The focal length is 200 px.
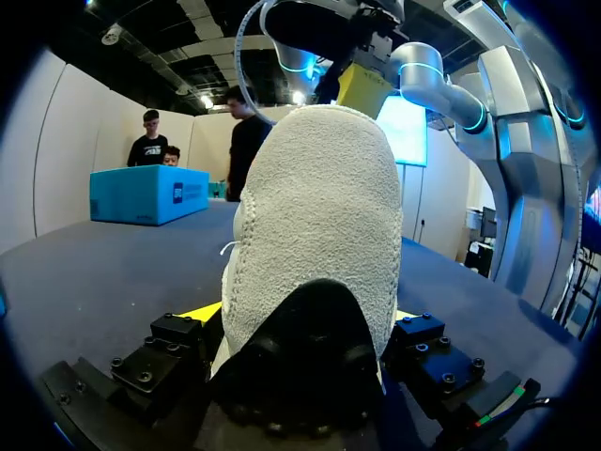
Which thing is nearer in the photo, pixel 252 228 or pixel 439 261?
pixel 252 228

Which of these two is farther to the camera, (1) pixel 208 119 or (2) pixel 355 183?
(1) pixel 208 119

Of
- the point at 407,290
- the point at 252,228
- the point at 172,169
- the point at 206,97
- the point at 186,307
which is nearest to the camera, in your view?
the point at 252,228

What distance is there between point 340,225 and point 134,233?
41.1 cm

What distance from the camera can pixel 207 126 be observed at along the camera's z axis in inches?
91.63

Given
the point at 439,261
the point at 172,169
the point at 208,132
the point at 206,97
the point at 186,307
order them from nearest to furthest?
the point at 186,307 → the point at 439,261 → the point at 172,169 → the point at 208,132 → the point at 206,97

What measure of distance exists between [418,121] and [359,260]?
1.828 metres

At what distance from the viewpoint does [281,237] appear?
80 millimetres

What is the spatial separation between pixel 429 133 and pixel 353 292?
2.850 metres

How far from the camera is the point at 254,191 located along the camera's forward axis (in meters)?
0.086

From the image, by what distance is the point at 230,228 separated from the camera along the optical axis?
42.9cm

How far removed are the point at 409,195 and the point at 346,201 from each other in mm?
2515

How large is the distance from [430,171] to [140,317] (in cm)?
279.0

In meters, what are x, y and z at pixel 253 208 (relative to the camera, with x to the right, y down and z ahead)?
(-0.020, -0.010, 0.084)

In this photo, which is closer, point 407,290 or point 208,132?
point 407,290

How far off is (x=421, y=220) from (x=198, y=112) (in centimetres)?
553.0

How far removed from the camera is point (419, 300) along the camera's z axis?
179 millimetres

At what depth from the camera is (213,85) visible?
151.57 inches

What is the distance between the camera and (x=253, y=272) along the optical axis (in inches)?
3.11

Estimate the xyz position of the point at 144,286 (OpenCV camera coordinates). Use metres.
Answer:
(-0.155, 0.056, 0.149)

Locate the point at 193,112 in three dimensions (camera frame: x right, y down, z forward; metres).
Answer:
(-2.782, -3.127, 4.048)

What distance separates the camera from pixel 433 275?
248 millimetres

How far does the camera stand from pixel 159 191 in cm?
36.5
